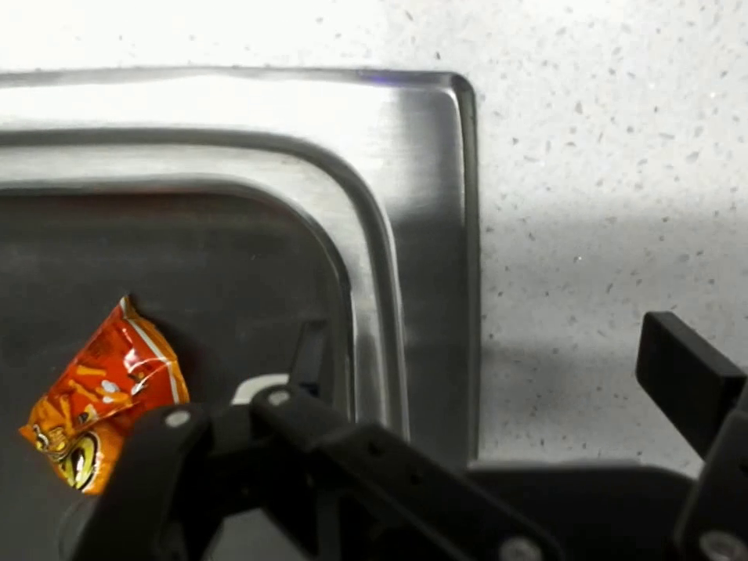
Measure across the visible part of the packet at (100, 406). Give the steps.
Physical size ~ 9.4 cm
Edges: (49, 460), (164, 340)
Size in pixels = sqrt((164 - 49)**2 + (460 - 340)**2) = 166 px
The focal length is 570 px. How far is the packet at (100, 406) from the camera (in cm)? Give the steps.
Depth = focal length * physical size / size in pixels = 570 * 9.4 / 166 = 32.3 cm
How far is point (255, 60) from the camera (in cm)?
20.0
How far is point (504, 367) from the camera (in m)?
0.226
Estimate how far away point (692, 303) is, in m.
0.216
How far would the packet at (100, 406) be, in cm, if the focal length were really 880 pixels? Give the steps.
Depth = focal length * physical size / size in pixels = 880 * 9.4 / 166 = 49.8 cm
